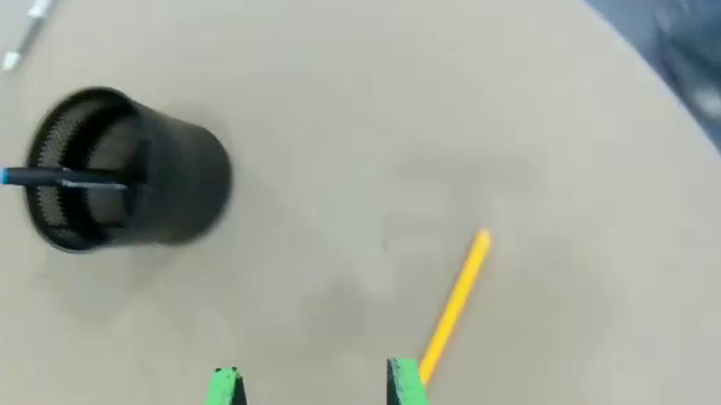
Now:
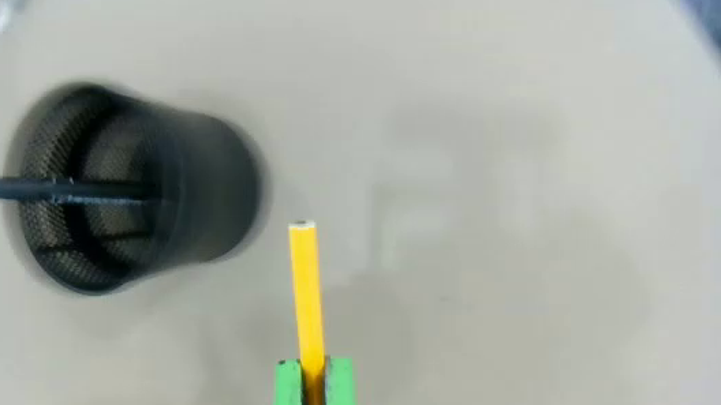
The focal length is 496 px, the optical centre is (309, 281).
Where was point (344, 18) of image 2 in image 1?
[290, 31]
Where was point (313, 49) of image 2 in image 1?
[267, 59]
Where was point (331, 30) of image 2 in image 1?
[280, 42]
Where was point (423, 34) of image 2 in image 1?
[355, 36]
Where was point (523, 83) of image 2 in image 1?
[440, 64]
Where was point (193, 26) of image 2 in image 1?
[169, 51]
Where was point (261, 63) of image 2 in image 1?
[227, 74]
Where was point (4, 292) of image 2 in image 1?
[15, 297]
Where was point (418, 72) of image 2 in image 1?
[353, 67]
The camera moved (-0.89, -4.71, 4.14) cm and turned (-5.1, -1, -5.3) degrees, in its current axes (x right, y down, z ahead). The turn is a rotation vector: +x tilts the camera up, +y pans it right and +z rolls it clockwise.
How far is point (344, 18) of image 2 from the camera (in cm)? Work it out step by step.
Match in image 1: (290, 31)
Lens distortion: too large to triangulate
Depth by eye ≈ 21.8 cm
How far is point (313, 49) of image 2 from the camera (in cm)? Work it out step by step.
Match in image 1: (267, 59)
Lens distortion: too large to triangulate
Depth by eye ≈ 22.6 cm
